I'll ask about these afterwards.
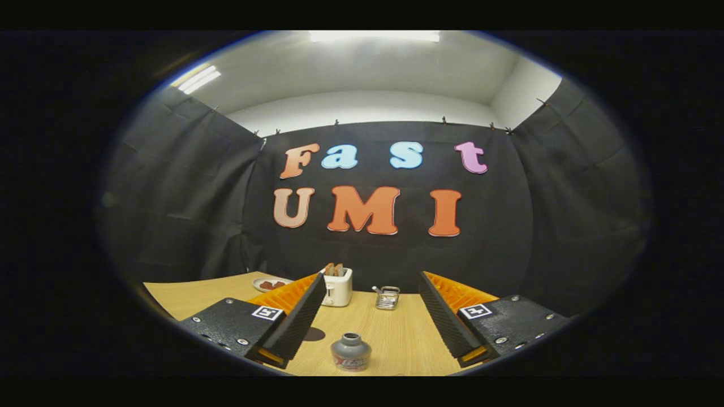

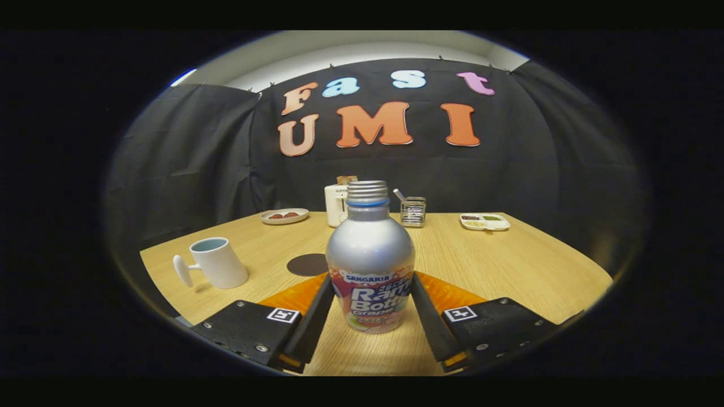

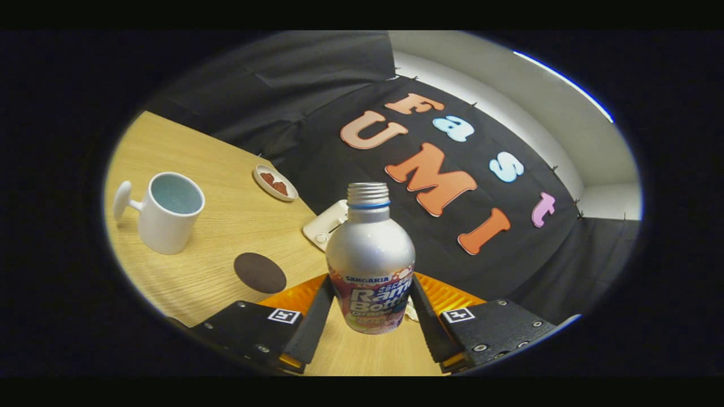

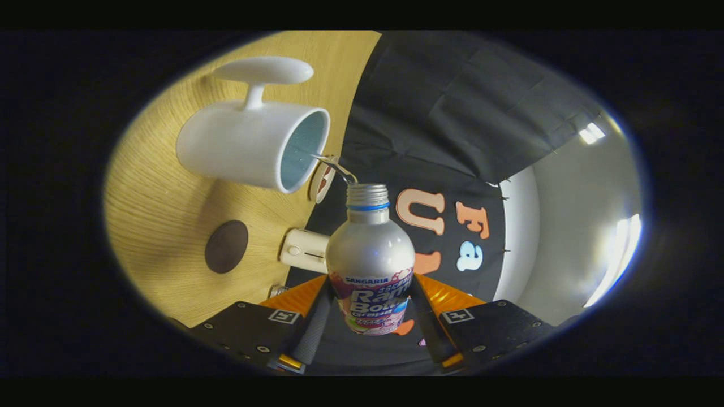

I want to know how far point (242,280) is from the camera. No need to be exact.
10 inches, roughly.
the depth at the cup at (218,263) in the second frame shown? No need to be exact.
It's 8 inches away.
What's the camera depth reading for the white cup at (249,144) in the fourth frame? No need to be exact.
About 2 inches.
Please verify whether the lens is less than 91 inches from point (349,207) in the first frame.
yes
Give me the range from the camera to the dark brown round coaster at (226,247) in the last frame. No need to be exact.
Approximately 7 inches.
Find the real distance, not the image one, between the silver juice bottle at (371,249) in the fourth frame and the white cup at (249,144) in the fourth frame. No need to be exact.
Around 3 inches.
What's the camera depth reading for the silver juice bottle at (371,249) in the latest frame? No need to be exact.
The silver juice bottle at (371,249) in the latest frame sits about 4 inches away.
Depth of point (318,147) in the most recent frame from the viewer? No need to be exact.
4 inches from the camera.
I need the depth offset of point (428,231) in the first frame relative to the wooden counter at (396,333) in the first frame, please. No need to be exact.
It's 18 inches farther away.
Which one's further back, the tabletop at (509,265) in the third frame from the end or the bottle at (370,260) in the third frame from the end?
The tabletop is the farther one.
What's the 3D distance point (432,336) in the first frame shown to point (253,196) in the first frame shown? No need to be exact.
Looks like 54 inches.
